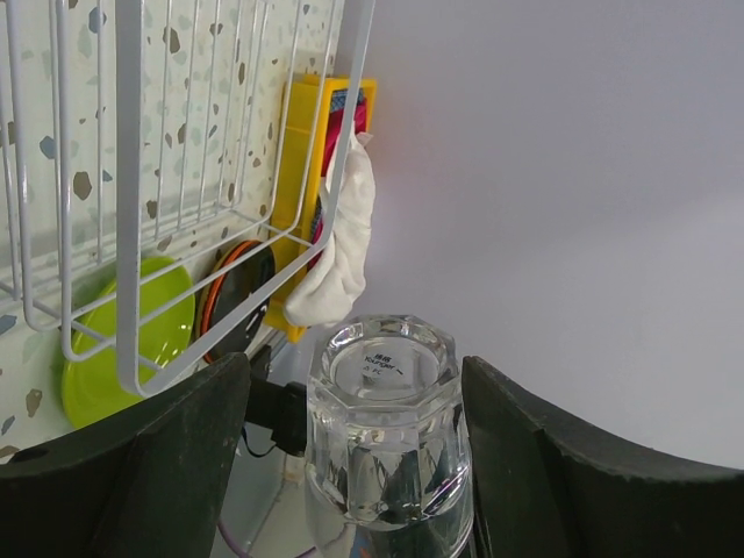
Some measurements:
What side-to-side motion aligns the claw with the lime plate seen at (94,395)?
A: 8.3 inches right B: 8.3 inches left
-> B
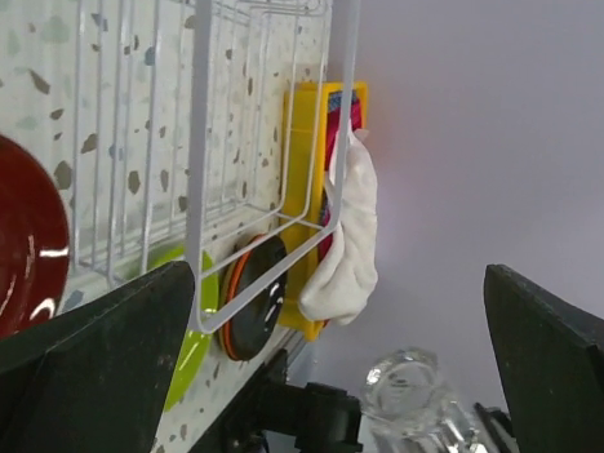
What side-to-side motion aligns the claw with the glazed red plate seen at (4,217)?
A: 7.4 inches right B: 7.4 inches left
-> B
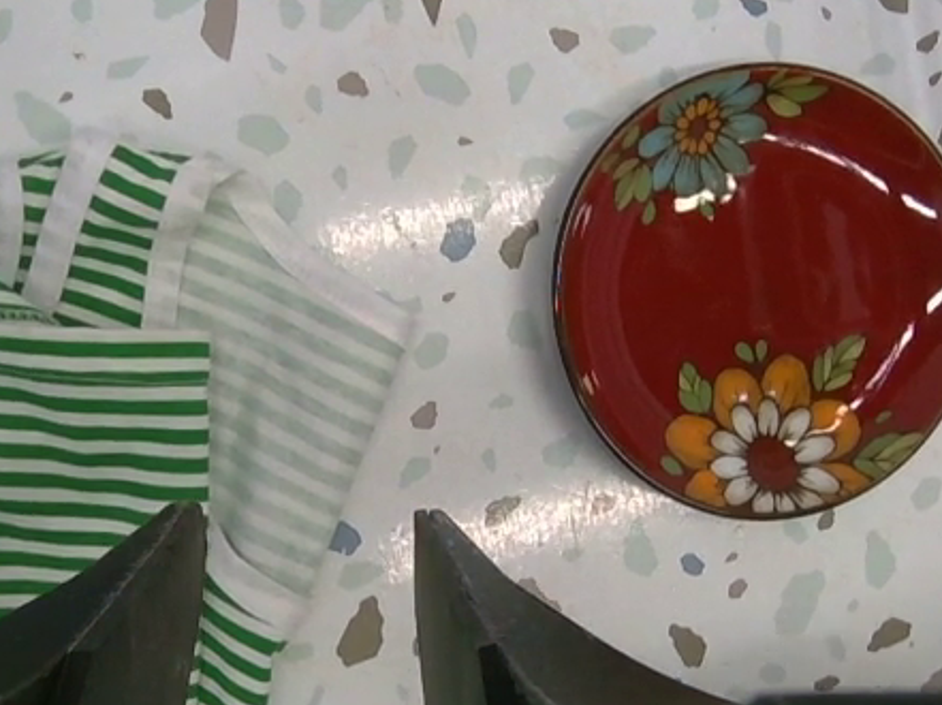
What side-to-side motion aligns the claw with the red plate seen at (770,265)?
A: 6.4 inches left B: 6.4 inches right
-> B
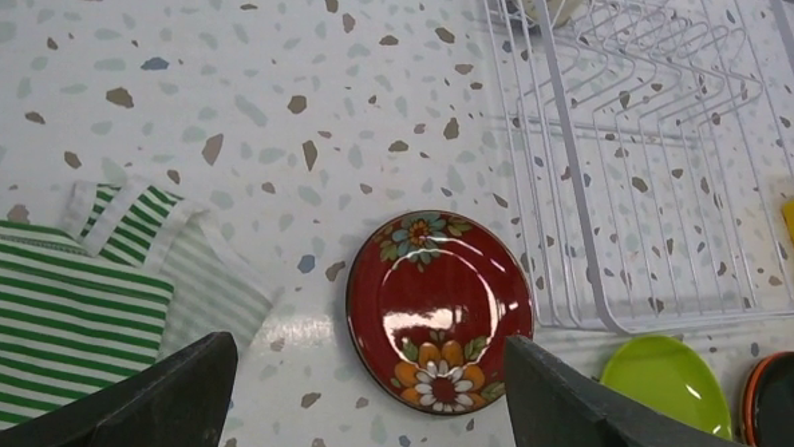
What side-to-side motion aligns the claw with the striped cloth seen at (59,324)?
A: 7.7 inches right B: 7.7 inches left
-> B
